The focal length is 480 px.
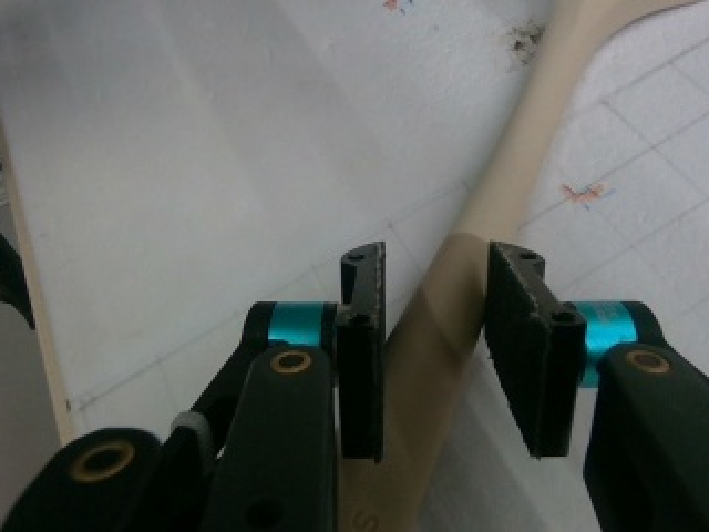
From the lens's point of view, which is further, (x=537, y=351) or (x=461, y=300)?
(x=461, y=300)

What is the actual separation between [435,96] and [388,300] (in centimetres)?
6.7

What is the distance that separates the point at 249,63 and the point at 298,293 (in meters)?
0.091

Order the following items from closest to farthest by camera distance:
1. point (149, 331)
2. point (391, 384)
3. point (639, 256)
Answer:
point (391, 384)
point (639, 256)
point (149, 331)

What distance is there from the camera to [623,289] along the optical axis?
0.362ft

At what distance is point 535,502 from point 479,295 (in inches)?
1.77

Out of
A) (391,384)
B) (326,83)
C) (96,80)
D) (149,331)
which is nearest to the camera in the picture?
(391,384)

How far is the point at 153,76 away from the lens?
0.179 meters

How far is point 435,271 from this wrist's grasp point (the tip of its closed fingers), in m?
0.012

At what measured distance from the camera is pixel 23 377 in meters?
0.823

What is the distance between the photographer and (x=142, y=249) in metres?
0.148

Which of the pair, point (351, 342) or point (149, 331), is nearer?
point (351, 342)

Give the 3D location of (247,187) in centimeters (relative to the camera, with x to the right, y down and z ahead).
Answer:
(-3.2, -2.4, 14.9)

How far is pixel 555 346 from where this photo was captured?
0.064 meters

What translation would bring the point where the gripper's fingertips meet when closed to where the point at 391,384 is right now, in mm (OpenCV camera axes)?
(-10, 16, -21)

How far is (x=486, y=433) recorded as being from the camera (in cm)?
10.5

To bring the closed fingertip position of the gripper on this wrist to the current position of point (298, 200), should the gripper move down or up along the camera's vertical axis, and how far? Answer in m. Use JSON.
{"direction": "up", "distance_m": 0.025}

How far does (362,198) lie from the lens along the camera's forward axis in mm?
137

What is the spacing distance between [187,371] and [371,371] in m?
0.075

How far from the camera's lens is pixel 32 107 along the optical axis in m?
0.187

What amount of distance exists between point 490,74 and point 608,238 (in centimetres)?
6.3

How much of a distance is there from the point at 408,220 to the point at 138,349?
0.267 feet

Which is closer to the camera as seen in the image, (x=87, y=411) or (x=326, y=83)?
(x=87, y=411)

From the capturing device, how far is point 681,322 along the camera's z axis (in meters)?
0.105

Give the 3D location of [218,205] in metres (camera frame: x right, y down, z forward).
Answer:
(-0.041, -0.018, 0.148)

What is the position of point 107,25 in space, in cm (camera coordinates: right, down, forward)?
(-9.8, -9.6, 19.8)

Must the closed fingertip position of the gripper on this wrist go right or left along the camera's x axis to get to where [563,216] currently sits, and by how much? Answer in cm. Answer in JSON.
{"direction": "right", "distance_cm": 3.8}
